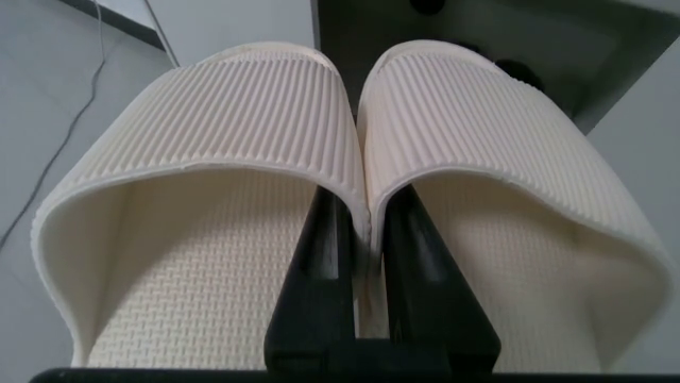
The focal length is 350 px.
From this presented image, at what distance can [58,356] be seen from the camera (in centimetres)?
74.8

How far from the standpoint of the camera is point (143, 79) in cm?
116.5

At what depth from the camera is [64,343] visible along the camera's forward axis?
0.76 metres

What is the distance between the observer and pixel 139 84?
3.875 feet

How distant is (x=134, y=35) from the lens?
1.02 m
